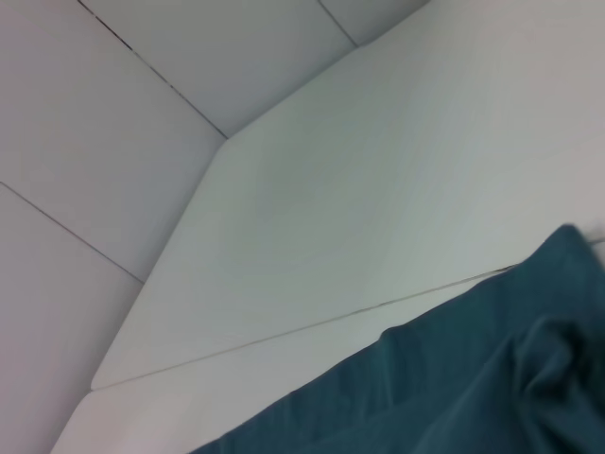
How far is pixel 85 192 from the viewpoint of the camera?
3.322 feet

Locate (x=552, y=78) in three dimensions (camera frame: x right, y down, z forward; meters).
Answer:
(0.221, -0.136, 0.523)

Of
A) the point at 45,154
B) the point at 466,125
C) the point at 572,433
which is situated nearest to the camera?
the point at 572,433

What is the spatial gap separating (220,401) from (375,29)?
25.81 inches

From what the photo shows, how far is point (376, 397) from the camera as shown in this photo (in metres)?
0.422

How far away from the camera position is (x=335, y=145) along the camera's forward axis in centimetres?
79.2

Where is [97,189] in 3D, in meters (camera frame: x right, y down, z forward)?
(-0.375, -0.070, 1.029)

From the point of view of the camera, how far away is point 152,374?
0.747 meters

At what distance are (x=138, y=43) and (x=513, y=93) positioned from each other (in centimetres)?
80.2

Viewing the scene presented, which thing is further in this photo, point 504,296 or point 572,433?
point 504,296

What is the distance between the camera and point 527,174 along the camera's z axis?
461 millimetres

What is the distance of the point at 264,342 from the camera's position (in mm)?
592

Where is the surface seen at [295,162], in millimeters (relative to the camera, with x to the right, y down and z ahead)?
(-19, -101, 863)

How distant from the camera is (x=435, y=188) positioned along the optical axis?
0.543 meters

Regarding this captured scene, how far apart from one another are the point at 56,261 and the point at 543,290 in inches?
31.81

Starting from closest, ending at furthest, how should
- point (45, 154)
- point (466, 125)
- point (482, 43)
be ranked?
point (466, 125) → point (482, 43) → point (45, 154)

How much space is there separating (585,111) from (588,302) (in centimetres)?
18.6

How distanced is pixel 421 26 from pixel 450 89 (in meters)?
0.238

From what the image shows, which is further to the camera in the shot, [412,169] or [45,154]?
[45,154]

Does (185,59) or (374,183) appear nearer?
(374,183)

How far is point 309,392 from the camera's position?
1.584ft

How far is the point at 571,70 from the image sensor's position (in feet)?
1.668

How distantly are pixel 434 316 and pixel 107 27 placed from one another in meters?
0.943
